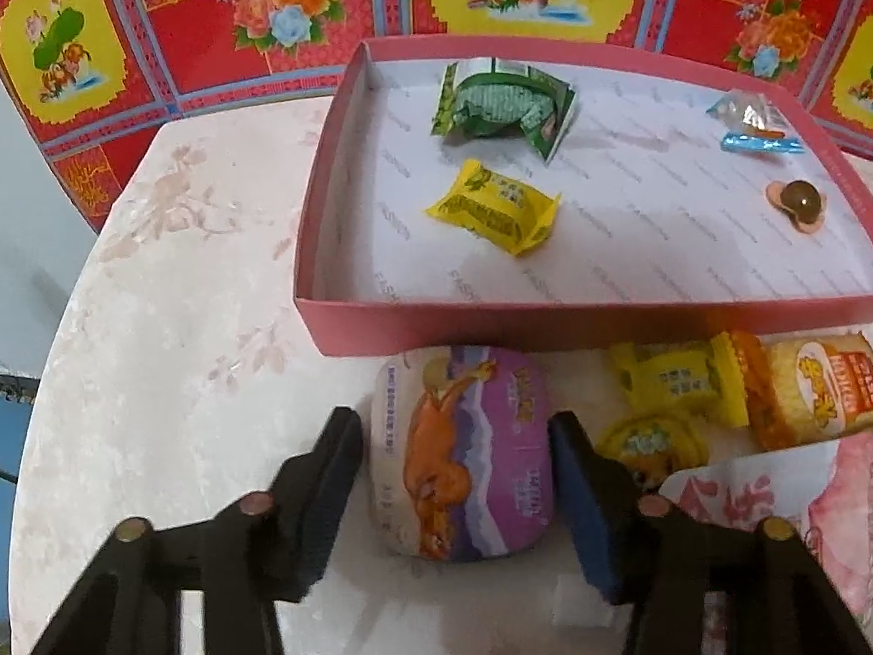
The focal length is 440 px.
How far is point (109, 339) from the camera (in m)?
0.137
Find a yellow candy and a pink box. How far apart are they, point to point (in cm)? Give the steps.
Yellow candy: pixel (506, 211), depth ≈ 15.1 cm
Pink box: pixel (666, 244), depth ≈ 16.8 cm
Gap in the image plane ≈ 7.2 cm
Depth gap = 16.8 - 15.1 = 1.7 cm
Distance = sqrt(gap in the image plane^2 + depth gap^2) = sqrt(7.2^2 + 1.7^2) = 7.4 cm
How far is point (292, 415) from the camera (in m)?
0.128
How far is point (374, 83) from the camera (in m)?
0.222
